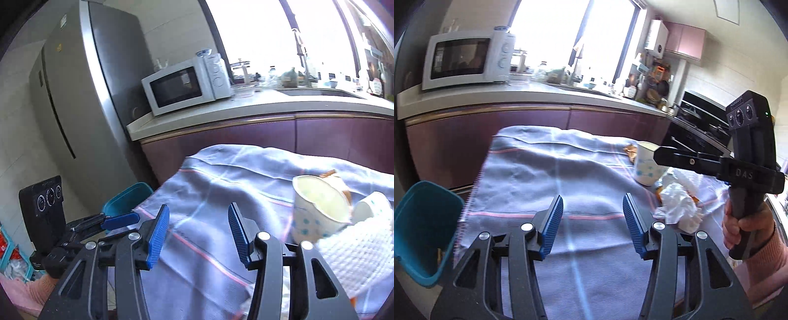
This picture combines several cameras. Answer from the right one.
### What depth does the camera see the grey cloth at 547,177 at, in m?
0.23 m.

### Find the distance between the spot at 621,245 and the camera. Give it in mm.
162 mm.

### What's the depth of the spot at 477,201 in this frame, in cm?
15 cm.

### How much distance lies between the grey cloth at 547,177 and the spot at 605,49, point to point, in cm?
172 cm.

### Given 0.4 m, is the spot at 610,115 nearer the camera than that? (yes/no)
No.

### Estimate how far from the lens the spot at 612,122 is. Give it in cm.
93 cm.

